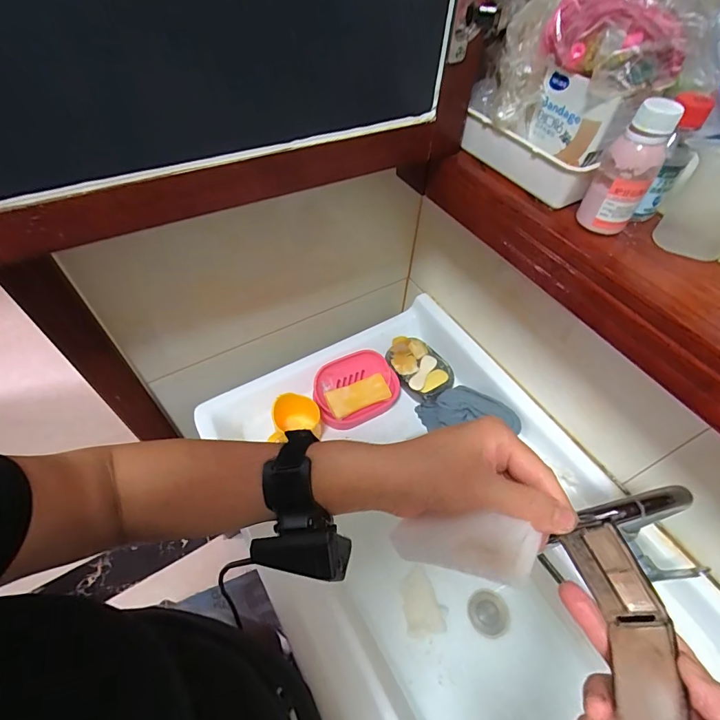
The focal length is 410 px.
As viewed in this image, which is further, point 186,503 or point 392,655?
point 392,655

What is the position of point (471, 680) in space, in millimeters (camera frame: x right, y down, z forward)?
(164, 472, 600)

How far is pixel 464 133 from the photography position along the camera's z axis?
1.502 ft

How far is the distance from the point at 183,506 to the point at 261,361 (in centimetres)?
52.2

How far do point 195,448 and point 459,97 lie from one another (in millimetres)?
427

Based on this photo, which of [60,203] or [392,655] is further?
[392,655]

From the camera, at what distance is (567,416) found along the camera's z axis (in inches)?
25.13

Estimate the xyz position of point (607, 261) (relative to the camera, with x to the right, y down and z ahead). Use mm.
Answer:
(218, -86, 359)

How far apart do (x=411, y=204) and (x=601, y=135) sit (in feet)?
1.237

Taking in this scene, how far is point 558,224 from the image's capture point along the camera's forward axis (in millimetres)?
397

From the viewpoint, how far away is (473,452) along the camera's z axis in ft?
0.881

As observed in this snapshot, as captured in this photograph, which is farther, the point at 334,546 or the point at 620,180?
the point at 620,180

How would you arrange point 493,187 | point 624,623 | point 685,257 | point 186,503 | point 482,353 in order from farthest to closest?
point 482,353 → point 493,187 → point 685,257 → point 186,503 → point 624,623

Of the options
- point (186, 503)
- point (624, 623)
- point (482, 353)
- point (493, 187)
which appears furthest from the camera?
point (482, 353)

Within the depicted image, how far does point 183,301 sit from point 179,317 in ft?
0.116

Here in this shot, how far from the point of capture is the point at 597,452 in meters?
0.610

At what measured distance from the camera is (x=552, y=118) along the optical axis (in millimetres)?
384

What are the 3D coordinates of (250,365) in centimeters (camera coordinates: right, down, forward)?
(-21.3, 1.0, 79.2)

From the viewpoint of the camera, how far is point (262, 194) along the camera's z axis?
39.0 cm

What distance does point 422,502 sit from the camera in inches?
10.94

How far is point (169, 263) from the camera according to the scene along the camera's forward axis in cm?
54.0

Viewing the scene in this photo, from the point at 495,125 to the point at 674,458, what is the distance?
44.8 cm

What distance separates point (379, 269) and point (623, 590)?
0.692 metres
